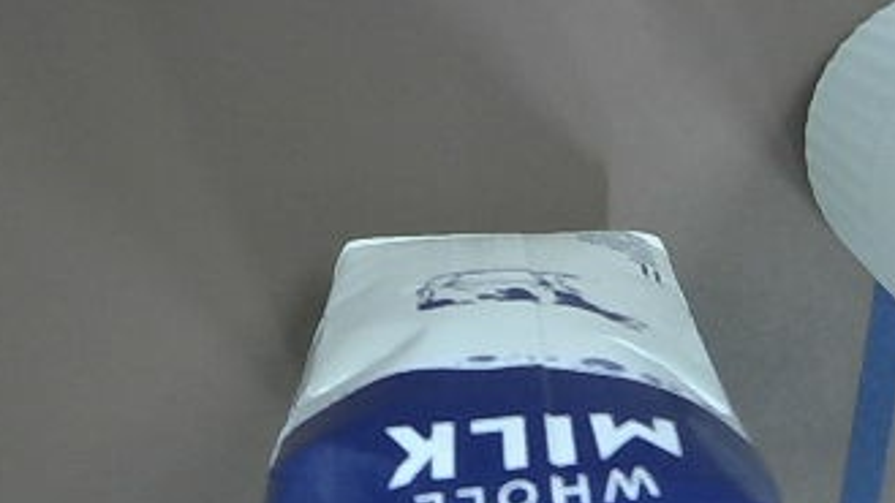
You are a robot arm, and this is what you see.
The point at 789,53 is 0.0cm above the tabletop.
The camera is 30.0cm above the tabletop.
